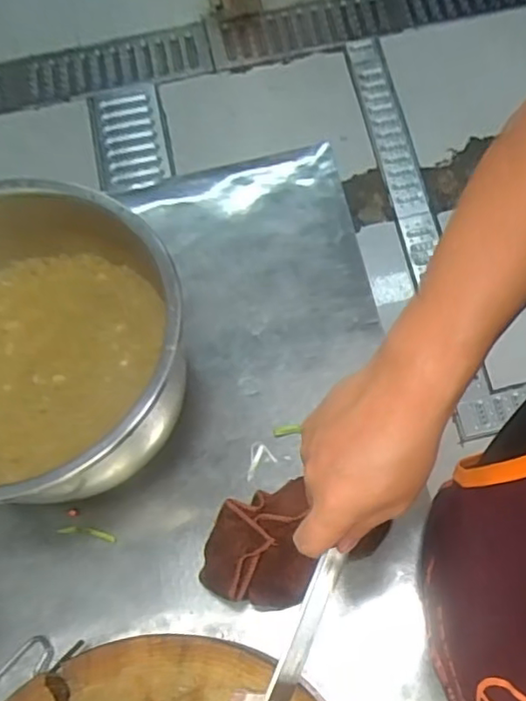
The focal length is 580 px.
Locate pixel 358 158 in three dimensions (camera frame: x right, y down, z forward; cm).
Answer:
(31.5, -52.5, 202.6)

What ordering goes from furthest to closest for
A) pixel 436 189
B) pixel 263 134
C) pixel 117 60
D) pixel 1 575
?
pixel 117 60 > pixel 263 134 > pixel 436 189 > pixel 1 575

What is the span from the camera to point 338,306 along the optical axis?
0.733 metres

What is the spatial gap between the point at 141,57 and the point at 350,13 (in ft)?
2.372

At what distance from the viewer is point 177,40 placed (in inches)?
101.26

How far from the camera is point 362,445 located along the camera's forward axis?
1.143 ft

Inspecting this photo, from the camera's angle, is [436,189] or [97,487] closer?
[97,487]

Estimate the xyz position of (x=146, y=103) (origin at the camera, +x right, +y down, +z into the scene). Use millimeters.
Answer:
(-322, -706, 2384)

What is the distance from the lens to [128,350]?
2.291 feet

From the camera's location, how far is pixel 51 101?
2554 mm

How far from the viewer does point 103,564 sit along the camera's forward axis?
640 millimetres

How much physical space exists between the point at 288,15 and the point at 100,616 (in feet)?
7.658

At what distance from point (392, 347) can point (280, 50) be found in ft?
7.311

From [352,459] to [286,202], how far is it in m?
0.550

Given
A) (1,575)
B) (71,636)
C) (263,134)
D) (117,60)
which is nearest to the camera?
(71,636)

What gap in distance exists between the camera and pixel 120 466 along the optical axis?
0.652 meters

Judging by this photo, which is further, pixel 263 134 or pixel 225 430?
pixel 263 134

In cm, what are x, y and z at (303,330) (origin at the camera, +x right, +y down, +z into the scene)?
(5.2, -1.2, 72.4)

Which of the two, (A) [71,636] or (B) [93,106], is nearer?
(A) [71,636]

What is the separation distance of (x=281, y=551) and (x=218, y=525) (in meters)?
0.068

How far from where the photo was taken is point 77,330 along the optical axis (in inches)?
28.79

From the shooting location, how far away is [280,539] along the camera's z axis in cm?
56.8

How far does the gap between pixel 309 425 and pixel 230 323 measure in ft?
1.292
